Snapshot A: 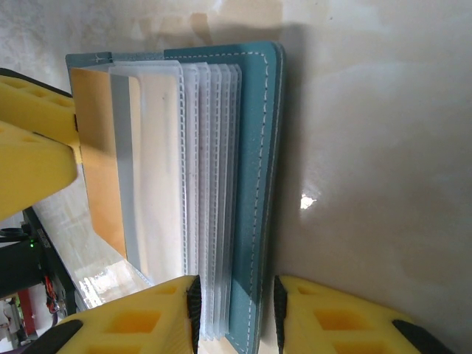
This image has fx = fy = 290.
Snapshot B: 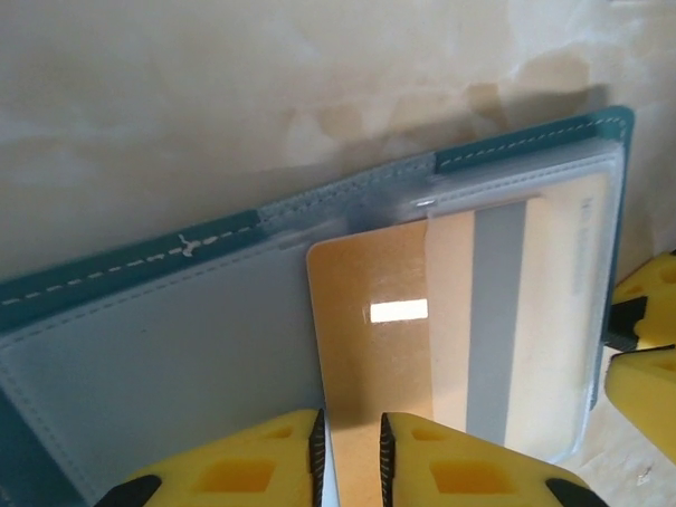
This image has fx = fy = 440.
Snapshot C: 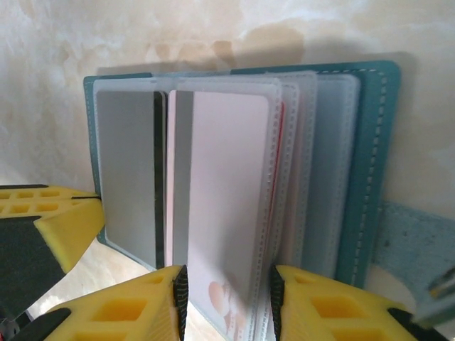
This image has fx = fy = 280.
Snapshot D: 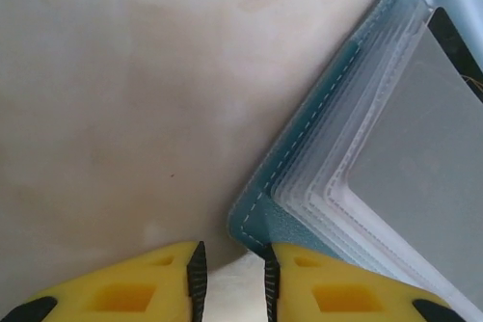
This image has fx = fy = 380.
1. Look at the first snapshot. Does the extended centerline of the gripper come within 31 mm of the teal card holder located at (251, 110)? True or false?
False.
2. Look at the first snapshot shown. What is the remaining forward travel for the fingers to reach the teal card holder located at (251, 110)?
9 mm.
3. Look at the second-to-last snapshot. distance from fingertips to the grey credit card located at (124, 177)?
81 mm.
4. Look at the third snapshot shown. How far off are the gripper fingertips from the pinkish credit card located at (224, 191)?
29 mm.
